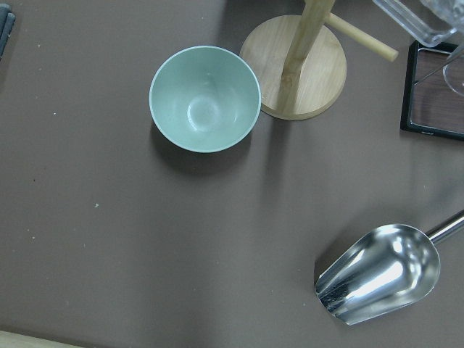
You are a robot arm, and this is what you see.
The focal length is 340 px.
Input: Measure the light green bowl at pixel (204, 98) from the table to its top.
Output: 53 mm
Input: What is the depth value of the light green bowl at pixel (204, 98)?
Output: 449 mm
